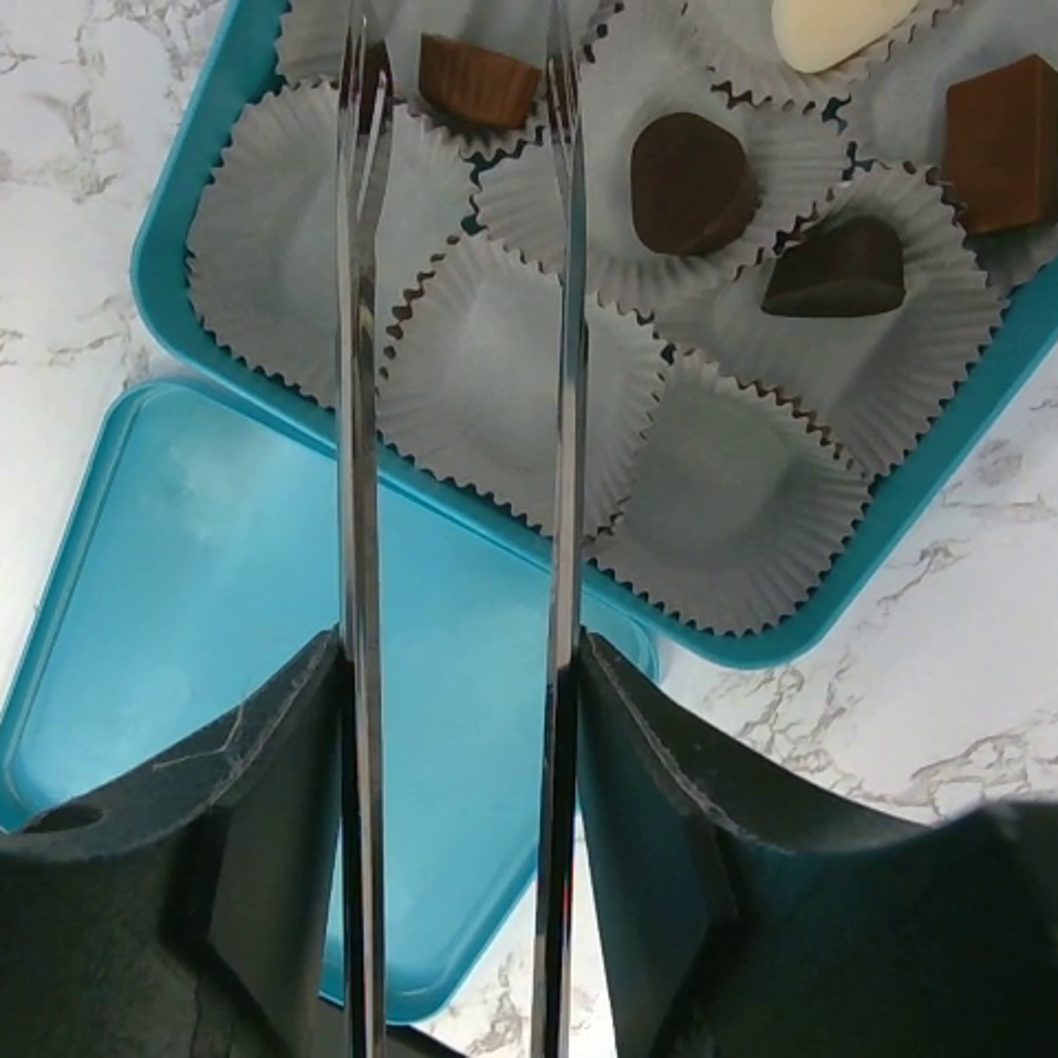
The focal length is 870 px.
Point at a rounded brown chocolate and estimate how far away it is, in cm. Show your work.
Pixel: (481, 87)
Opposite edges: (419, 69), (531, 102)
Apparent size = √((531 − 419)² + (102 − 69)²) = 117 px
True size ≈ 2.9 cm
Distance = focal length × true size ÷ apparent size = 870 × 2.9 ÷ 117 = 21.6 cm
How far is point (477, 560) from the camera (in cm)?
26.7
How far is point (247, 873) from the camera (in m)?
0.08
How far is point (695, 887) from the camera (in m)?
0.07
